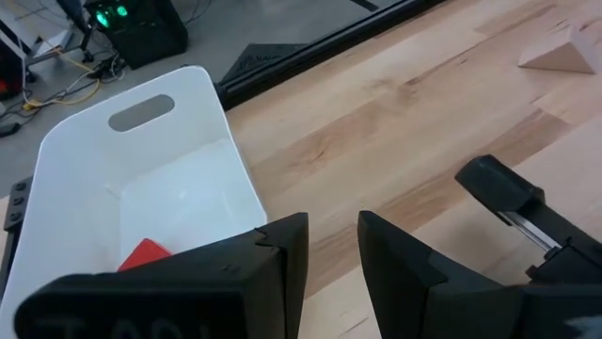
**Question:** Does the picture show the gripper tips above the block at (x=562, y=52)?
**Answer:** No

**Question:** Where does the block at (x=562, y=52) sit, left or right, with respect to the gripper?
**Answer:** Right

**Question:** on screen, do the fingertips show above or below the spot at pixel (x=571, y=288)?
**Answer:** Above

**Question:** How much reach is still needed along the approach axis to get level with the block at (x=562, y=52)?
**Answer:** Approx. 7.5 in

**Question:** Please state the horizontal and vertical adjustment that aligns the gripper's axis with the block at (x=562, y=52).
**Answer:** Right 8.5 in / up 2.5 in

